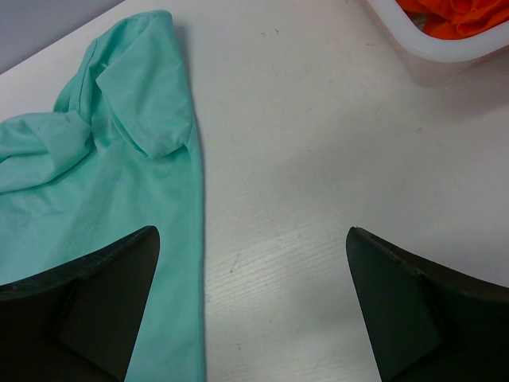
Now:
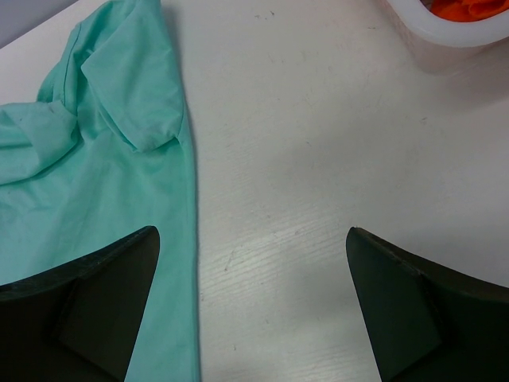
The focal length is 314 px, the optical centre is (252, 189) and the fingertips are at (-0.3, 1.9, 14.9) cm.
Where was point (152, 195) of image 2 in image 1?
[161, 199]
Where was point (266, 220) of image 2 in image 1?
[270, 223]
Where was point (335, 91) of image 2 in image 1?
[336, 103]
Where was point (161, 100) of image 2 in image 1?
[171, 110]
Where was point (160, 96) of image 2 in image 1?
[170, 107]
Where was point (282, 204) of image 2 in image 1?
[286, 209]
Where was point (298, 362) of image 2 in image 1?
[301, 360]
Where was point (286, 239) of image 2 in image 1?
[289, 242]
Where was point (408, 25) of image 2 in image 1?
[401, 43]
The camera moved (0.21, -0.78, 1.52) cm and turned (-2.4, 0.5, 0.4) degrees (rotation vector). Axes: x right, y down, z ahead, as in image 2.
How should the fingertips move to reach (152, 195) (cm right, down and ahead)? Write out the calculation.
In image 1: (161, 199)
Lens distortion: small
Without the rotation = (161, 199) rotated by (2.4, -0.5, -0.4) degrees = (158, 186)
Shift in y = 186 - 195 = -9 px, too small to triangulate
Depth by eye: about 32.9 cm
Right of the camera: about -10.6 cm
Down from the camera: about 0.5 cm
From the fingertips = (right, down, depth) - fingertips = (-10.6, 0.5, 32.9) - (-0.3, 1.9, 14.9) = (-10.3, -1.4, 18.0) cm
Is that point where the fingertips would close? no
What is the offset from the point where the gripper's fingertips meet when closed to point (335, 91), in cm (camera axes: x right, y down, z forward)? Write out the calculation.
In image 1: (336, 103)
Lens distortion: small
Without the rotation = (336, 103) rotated by (2.4, -0.5, -0.4) degrees = (333, 88)
Shift in y = 88 - 91 = -3 px, too small to triangulate
Depth by eye: about 29.2 cm
Right of the camera = (x - centre x) * depth / focal length = (335 - 252) * 29.2 / 314 = 7.7 cm
Down from the camera = (y - centre y) * depth / focal length = (91 - 189) * 29.2 / 314 = -9.1 cm
From the fingertips = (right, down, depth) - fingertips = (7.7, -9.1, 29.2) - (-0.3, 1.9, 14.9) = (8.0, -11.0, 14.3) cm
Is that point where the fingertips would close? no
